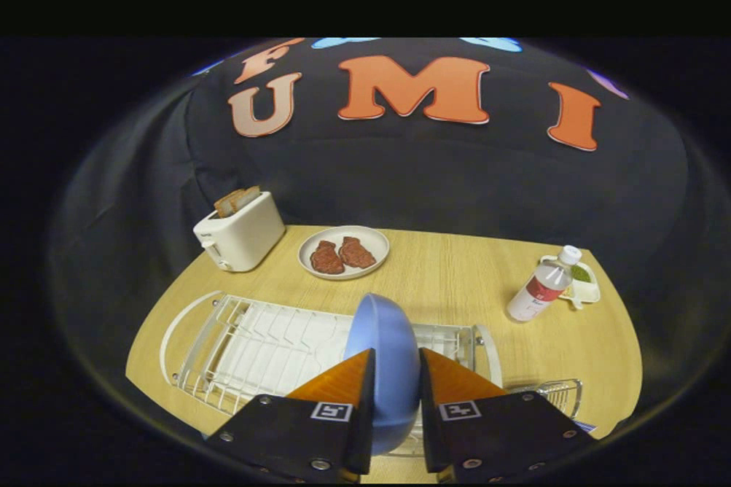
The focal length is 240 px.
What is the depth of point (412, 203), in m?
0.548
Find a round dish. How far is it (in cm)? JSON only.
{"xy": [374, 241], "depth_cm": 51.9}
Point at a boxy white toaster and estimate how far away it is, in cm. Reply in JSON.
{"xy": [238, 238], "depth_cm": 39.9}
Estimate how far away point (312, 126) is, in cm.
42.0
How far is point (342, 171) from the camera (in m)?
0.509
